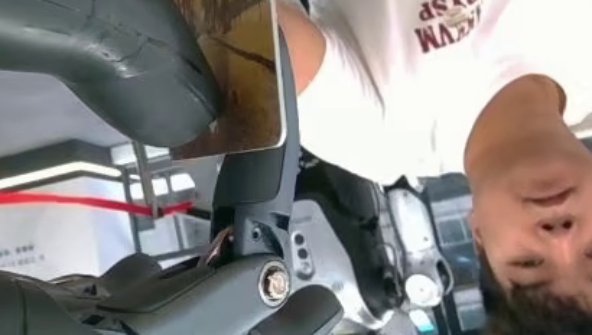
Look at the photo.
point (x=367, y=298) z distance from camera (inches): 72
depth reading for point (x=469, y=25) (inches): 29
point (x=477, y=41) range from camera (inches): 29
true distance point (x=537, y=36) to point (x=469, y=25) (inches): 3
